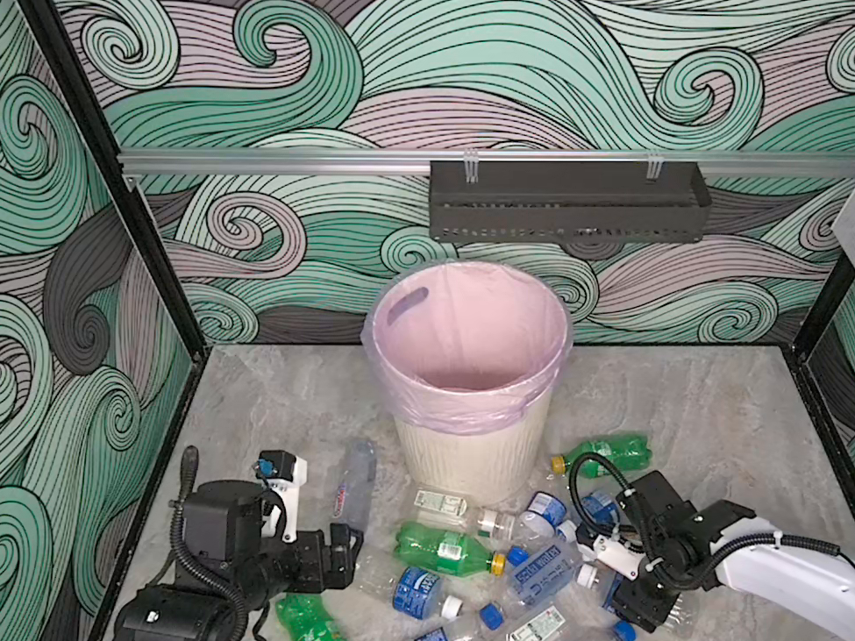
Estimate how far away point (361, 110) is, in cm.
92.9
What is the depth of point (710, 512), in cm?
66.5
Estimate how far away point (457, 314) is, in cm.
98.9
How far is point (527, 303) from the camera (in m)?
0.936
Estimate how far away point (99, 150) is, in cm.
93.5
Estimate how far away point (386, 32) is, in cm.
84.7
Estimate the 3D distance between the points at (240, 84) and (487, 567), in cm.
75.2
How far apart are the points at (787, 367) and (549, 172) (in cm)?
61.2
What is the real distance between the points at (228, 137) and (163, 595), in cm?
72.5
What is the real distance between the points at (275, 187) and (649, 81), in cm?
58.7
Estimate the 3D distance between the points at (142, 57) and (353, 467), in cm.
64.9
